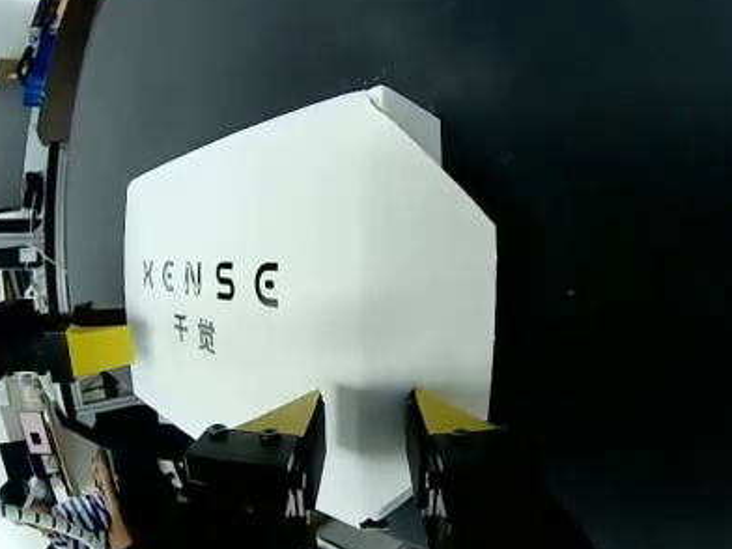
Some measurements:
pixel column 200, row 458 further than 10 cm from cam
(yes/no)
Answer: no
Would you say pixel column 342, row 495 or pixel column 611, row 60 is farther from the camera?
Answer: pixel column 342, row 495
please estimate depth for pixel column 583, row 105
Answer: 10.2 cm
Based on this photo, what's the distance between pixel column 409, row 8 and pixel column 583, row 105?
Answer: 8.4 cm
